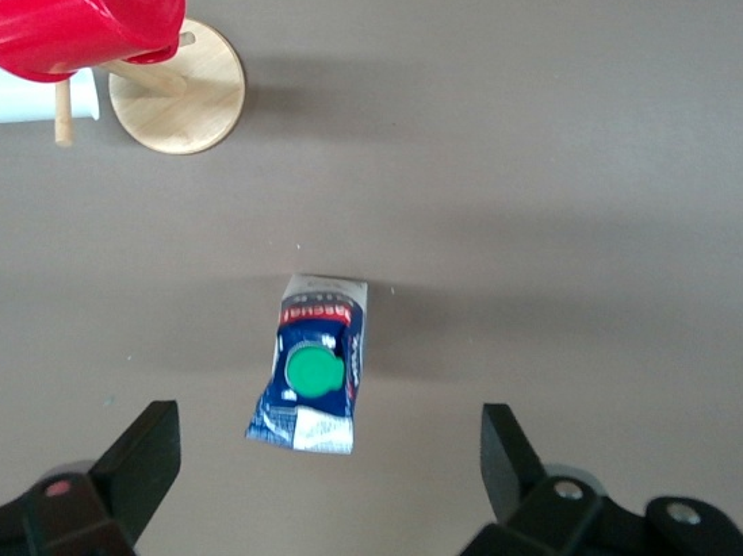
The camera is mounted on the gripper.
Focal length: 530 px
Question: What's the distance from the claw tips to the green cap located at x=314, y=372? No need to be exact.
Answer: 17 cm

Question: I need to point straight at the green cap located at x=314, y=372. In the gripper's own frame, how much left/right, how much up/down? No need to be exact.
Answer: left by 2 cm, down by 4 cm

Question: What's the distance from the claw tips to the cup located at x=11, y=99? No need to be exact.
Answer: 32 cm

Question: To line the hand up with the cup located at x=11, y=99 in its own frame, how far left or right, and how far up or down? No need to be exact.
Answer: left by 22 cm, up by 14 cm

